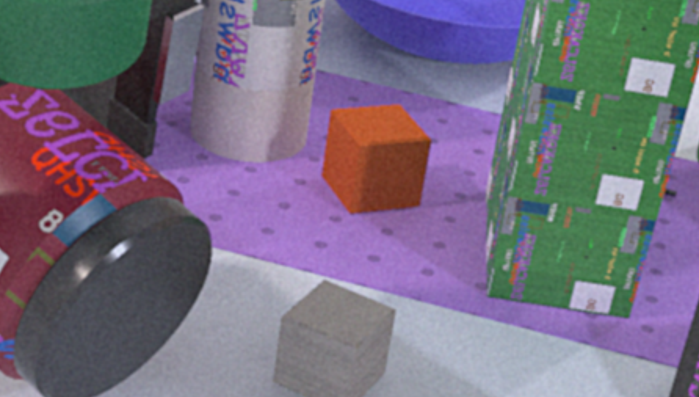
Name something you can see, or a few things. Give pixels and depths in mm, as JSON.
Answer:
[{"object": "block", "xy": [375, 159], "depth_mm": 680}, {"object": "cube", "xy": [333, 346], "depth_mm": 551}]

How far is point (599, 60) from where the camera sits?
584 millimetres

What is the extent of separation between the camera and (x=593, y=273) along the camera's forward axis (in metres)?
0.635

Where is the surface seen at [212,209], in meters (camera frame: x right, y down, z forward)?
(-0.064, 0.005, 0.680)

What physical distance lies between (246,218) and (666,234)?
0.210m

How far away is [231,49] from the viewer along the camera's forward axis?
0.696 meters

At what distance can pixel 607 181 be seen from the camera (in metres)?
0.611

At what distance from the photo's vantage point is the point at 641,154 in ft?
1.981

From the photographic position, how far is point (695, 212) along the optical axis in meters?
0.740

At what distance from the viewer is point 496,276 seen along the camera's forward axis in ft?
2.098

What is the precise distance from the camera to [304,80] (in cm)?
71.5

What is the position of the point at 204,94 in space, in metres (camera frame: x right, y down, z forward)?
(-0.071, -0.051, 0.717)
